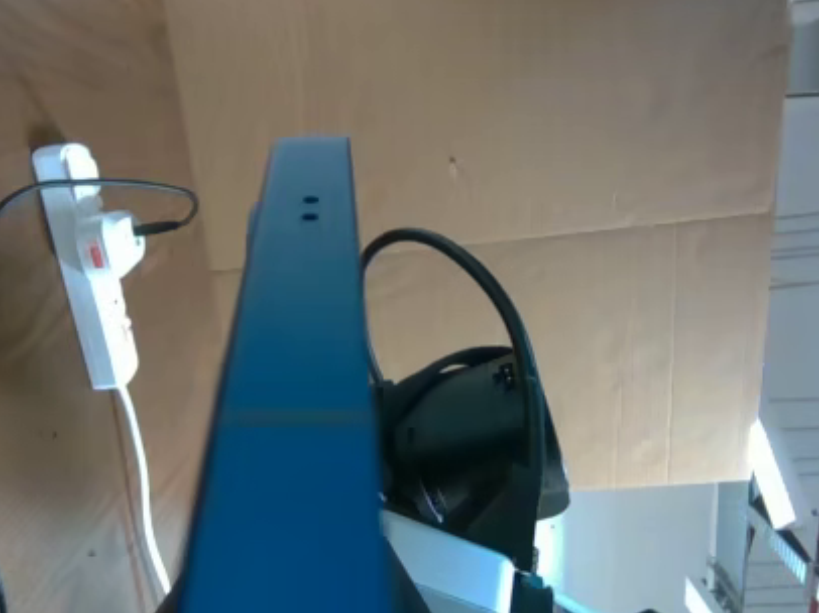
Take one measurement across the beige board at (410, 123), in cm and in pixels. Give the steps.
Actual size ≈ 77.7 cm
Edges: (186, 123), (779, 123)
Size in pixels = 779 - 186 = 593 px
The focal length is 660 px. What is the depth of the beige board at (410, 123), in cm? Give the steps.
Distance from the camera = focal length · actual size / size in pixels = 660 · 77.7 / 593 = 86.5 cm
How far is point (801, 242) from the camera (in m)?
2.872
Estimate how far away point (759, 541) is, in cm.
345.2
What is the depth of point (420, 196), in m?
0.909
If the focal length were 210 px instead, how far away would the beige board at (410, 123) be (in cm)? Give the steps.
Distance from the camera = focal length · actual size / size in pixels = 210 · 77.7 / 593 = 27.5 cm
